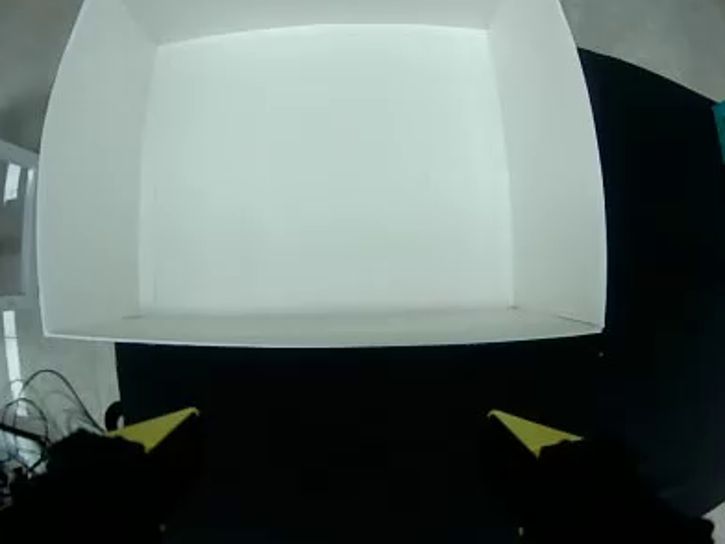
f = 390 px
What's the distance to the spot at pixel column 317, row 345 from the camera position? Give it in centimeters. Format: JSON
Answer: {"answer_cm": 21.2}
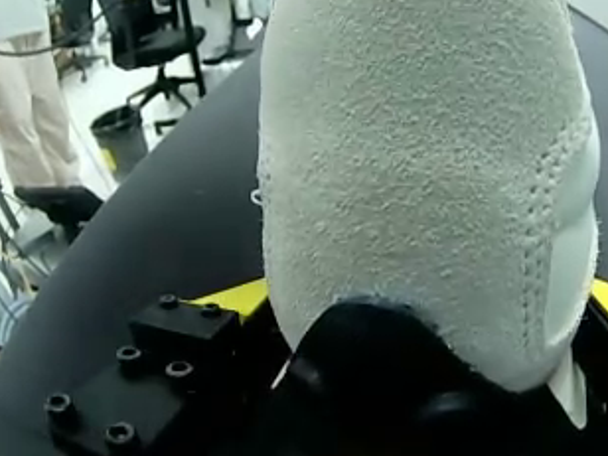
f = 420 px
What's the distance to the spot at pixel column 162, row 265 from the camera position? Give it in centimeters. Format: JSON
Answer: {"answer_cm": 18.5}
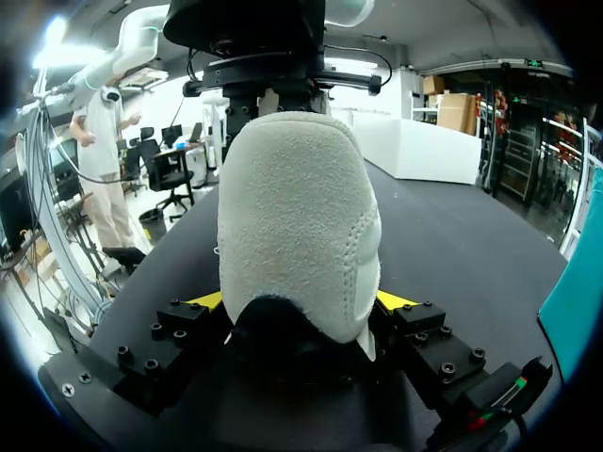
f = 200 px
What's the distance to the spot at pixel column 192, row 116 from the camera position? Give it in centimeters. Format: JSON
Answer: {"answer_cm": 381.9}
